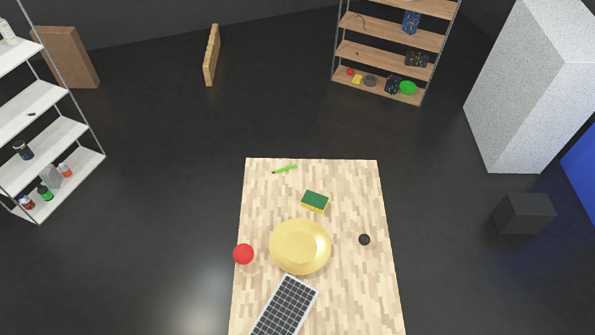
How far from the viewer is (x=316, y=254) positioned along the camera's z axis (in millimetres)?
1353

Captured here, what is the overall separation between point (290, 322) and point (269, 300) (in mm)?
96

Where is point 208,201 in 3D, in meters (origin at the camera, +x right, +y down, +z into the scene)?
(-0.601, 0.230, 2.590)

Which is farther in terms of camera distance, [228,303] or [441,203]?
[441,203]

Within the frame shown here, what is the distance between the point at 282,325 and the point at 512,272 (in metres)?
1.79

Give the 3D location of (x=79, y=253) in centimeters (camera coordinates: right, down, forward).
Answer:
(-132.3, 52.2, 233.3)

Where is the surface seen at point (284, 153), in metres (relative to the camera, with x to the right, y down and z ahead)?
(-0.097, -0.107, 2.873)

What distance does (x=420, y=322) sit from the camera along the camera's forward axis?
7.044 feet

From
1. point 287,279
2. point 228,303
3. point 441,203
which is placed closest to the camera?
point 287,279

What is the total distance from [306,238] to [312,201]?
0.15 meters

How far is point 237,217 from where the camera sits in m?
2.52

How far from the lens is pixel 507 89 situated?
8.501 ft

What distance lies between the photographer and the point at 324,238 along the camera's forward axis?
4.532 feet

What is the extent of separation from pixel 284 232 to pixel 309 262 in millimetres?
144

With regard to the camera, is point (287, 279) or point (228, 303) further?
point (228, 303)

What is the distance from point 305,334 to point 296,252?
271 millimetres

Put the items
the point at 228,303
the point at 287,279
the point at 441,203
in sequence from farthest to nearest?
the point at 441,203, the point at 228,303, the point at 287,279

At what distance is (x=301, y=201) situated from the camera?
1.45m

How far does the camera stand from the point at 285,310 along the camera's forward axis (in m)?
1.22

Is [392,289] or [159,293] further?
[159,293]

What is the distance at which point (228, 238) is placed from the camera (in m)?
2.42

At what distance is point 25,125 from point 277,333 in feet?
6.14

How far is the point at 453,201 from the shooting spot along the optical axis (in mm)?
2654
